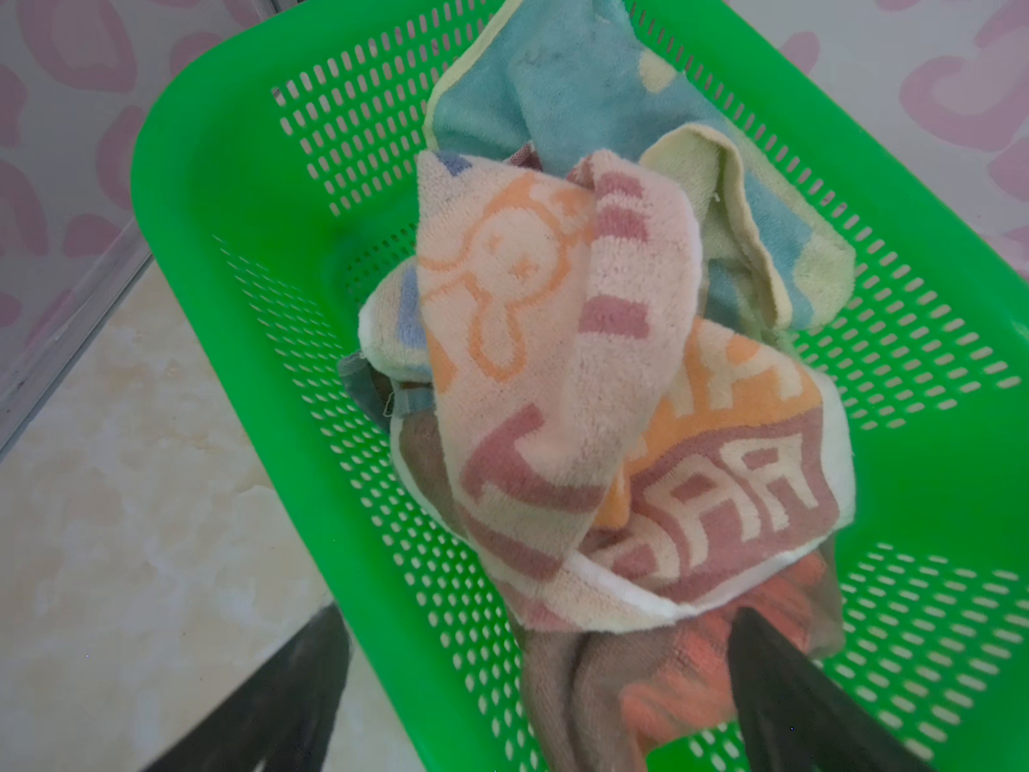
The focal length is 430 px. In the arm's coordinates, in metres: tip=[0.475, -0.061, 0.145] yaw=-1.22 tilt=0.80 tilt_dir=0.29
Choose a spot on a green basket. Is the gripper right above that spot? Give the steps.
Green basket: pixel (1001, 553)
Spot straight below the gripper: (522, 608)
Error right in the image ≈ 0.191 m
Error up in the image ≈ 0.013 m
Image right, in the arm's axes = (cos(yaw), sin(yaw)) = (cos(-1.22), sin(-1.22)) = (0.344, -0.939)
Image up, in the arm's axes = (-sin(yaw), cos(yaw)) = (0.939, 0.344)
Move = error right × image right + error up × image up = 0.191 × (0.344, -0.939) + 0.013 × (0.939, 0.344) = (0.078, -0.175) m
New position = tip + move = (0.475, -0.061) + (0.078, -0.175) = (0.553, -0.236) m
Length of the move = √(0.078² + (-0.175)²) = 0.192 m
Lined up (within 0.02 m)? 0.192 ≥ 0.02, so no
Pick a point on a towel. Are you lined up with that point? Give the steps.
Towel: pixel (555, 82)
Spot straight below the gripper: (522, 608)
Error right in the image ≈ 0.016 m
Error up in the image ≈ 0.213 m
Image right, in the arm's axes = (cos(yaw), sin(yaw)) = (cos(-1.22), sin(-1.22)) = (0.344, -0.939)
Image up, in the arm's axes = (-sin(yaw), cos(yaw)) = (0.939, 0.344)
Move = error right × image right + error up × image up = 0.016 × (0.344, -0.939) + 0.213 × (0.939, 0.344) = (0.206, 0.058) m
New position = tip + move = (0.475, -0.061) + (0.206, 0.058) = (0.681, -0.003) m
Length of the move = √(0.206² + 0.058²) = 0.214 m
Lined up (within 0.02 m)? 0.214 ≥ 0.02, so no
